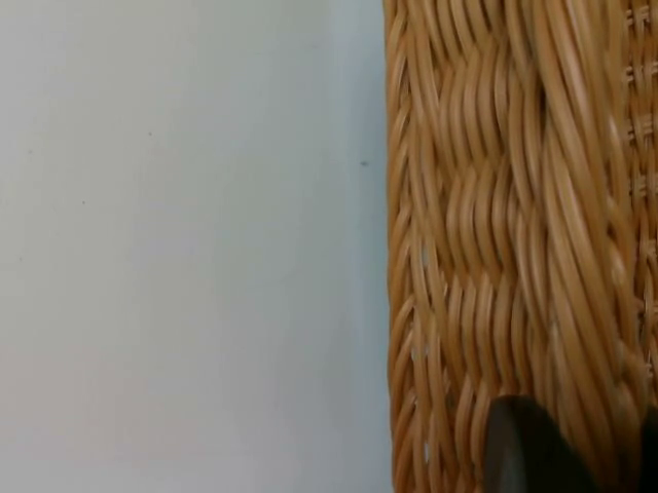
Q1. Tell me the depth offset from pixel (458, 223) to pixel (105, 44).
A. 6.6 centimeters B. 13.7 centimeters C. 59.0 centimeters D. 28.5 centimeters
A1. B. 13.7 centimeters

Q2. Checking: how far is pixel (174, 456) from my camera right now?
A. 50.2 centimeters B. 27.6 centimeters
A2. B. 27.6 centimeters

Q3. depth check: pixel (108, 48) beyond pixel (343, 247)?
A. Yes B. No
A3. B. No

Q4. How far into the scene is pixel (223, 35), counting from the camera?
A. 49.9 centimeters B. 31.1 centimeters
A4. B. 31.1 centimeters

